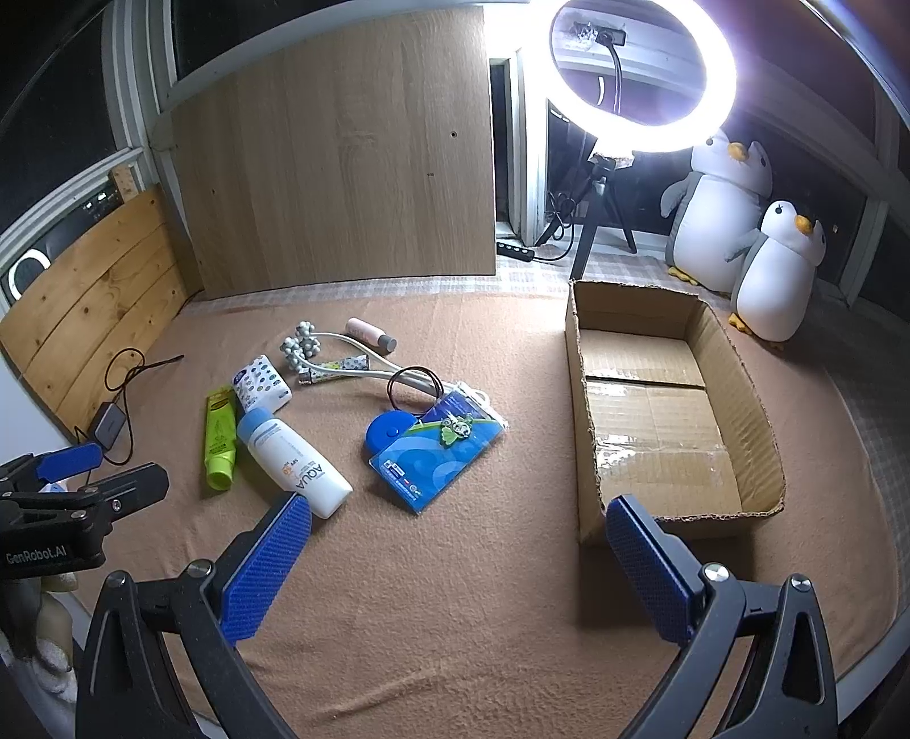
(1) Given the blue packet, is the green tube left or right of it in the image?
Solution: left
(2) Would a person carrying the green tube over to the cardboard box near [671, 422] have to move it toward the right or the left side of the photo?
Solution: right
(3) Is the blue packet slimmer than 12 centimeters?
Solution: yes
